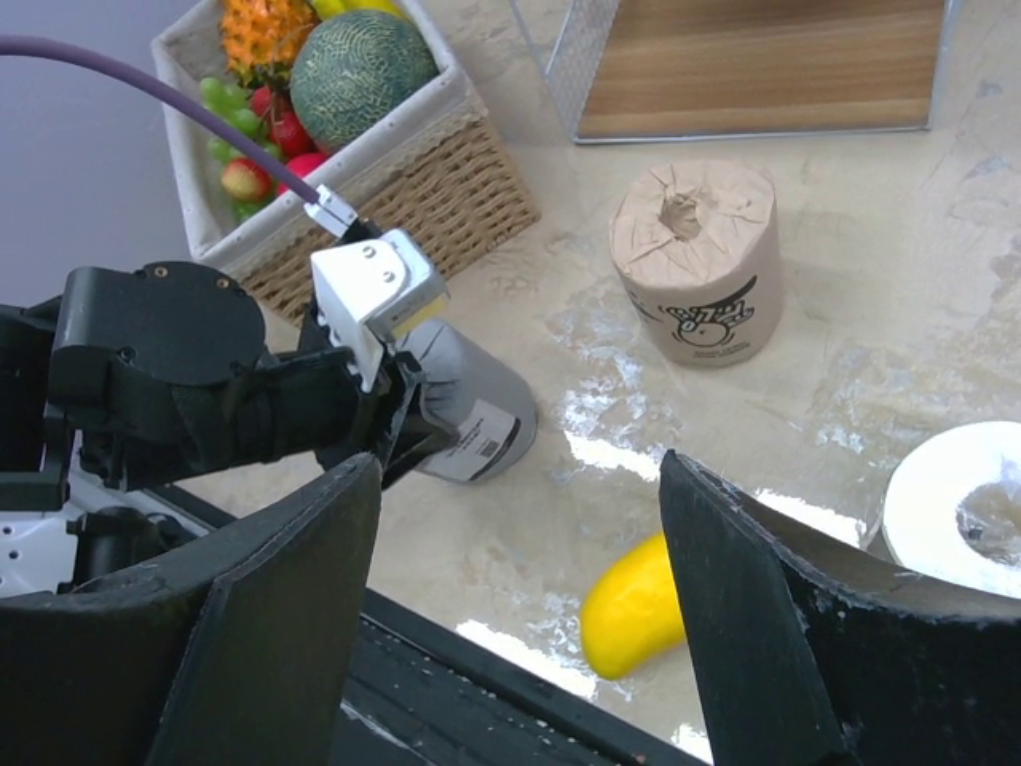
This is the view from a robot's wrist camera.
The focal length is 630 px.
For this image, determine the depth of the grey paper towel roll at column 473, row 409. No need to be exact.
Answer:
43 centimetres from the camera.
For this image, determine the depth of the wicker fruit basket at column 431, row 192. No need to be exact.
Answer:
52 centimetres from the camera.
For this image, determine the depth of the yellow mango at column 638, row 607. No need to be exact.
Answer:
38 centimetres from the camera.
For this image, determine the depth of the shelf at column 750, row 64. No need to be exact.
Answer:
55 centimetres from the camera.
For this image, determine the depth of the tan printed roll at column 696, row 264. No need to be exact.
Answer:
38 centimetres from the camera.
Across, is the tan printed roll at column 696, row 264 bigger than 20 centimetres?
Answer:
nope
